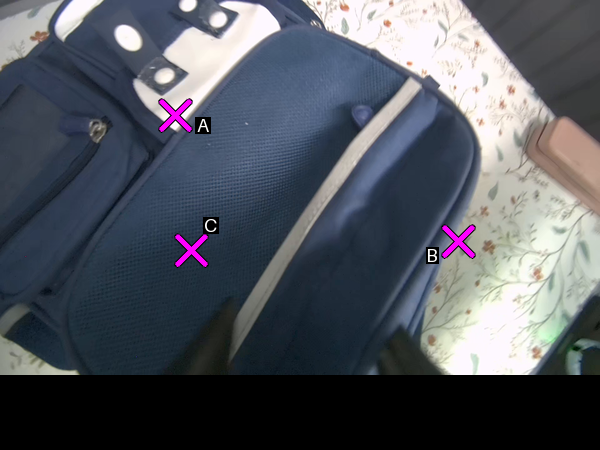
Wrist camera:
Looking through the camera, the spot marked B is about twenty-eight centimetres away.
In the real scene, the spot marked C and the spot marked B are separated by thirty-two centimetres, point to point.
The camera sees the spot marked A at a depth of fourteen centimetres.
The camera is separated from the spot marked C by eleven centimetres.
